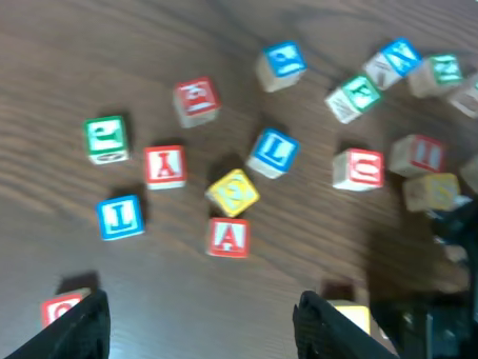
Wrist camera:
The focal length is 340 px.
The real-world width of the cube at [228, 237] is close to 0.030 meters.
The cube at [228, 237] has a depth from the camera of 0.273 meters.
